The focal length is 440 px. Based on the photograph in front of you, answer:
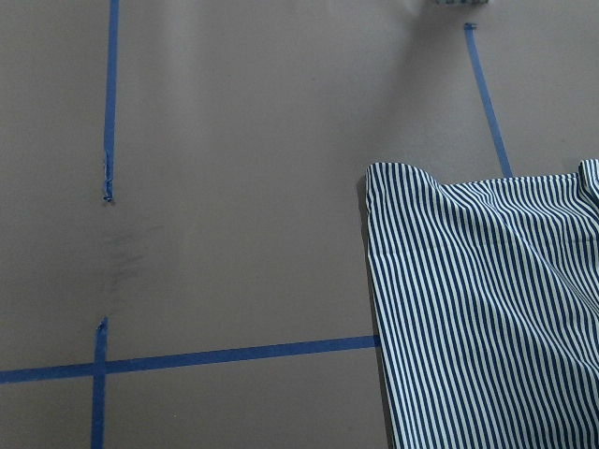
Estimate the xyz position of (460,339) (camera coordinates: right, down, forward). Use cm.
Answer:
(14.2, 10.0, 38.6)

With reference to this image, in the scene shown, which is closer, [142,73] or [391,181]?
[391,181]

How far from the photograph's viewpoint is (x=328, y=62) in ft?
1.568

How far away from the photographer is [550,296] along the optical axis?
40.1 centimetres

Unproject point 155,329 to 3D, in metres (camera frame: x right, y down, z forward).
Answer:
(-0.124, 0.088, 0.374)

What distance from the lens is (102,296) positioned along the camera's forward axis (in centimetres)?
38.0

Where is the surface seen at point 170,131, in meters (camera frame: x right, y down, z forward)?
(-0.130, -0.096, 0.437)

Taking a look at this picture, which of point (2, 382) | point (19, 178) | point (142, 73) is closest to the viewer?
point (2, 382)

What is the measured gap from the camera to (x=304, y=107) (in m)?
0.457

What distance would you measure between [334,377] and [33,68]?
43.2 centimetres

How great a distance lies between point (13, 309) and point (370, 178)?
1.119 ft

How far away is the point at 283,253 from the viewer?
404 millimetres

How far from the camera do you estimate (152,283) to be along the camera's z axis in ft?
1.268

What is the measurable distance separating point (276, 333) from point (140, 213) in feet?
0.552

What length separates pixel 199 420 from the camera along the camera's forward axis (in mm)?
353

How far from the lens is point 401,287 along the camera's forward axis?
401 mm

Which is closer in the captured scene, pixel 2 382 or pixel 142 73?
pixel 2 382

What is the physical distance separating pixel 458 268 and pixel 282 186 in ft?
0.600

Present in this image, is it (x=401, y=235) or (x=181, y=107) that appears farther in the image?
(x=181, y=107)

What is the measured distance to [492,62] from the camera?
1.618 ft

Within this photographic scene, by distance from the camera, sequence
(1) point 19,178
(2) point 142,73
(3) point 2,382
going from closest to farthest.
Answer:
(3) point 2,382 → (1) point 19,178 → (2) point 142,73

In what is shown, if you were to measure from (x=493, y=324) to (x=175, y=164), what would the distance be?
33.2cm

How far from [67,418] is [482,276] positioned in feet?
1.231
